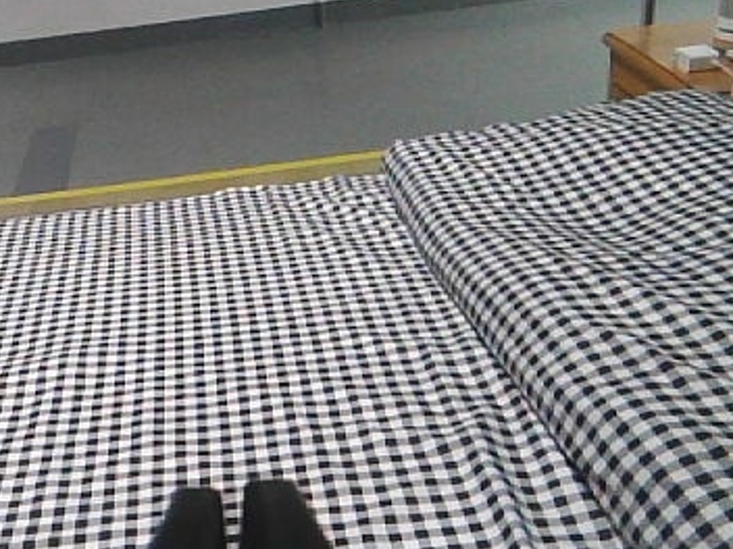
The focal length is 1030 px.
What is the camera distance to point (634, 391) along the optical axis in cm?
82.5

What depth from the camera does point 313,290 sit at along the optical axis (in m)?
1.178

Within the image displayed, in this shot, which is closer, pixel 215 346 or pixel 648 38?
pixel 215 346

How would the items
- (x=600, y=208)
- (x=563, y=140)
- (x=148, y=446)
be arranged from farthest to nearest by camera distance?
(x=563, y=140)
(x=600, y=208)
(x=148, y=446)

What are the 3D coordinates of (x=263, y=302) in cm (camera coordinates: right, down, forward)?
(-11.5, 3.2, 115.2)

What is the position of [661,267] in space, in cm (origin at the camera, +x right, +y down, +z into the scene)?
(27.6, -0.6, 103.2)

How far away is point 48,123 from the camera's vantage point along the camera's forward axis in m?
3.580

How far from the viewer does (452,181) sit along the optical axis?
130.0 centimetres

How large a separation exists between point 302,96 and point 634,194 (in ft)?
8.464

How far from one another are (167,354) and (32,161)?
7.810 feet

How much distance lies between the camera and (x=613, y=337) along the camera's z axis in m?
0.899

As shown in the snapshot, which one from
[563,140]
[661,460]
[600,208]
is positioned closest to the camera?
[661,460]

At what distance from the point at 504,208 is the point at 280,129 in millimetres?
2205

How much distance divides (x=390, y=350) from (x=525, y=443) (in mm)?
201

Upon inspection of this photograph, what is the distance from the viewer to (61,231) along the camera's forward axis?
138.9 cm

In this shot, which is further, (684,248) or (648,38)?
(648,38)

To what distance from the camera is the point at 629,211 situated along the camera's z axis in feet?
3.822

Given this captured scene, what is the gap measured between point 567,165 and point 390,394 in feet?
1.478

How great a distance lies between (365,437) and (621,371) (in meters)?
0.217

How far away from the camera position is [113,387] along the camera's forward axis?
39.59 inches

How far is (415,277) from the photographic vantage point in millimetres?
1190

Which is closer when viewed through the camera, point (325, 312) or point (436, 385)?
point (436, 385)

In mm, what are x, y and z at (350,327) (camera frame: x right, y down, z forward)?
(-17, 56, 1090)
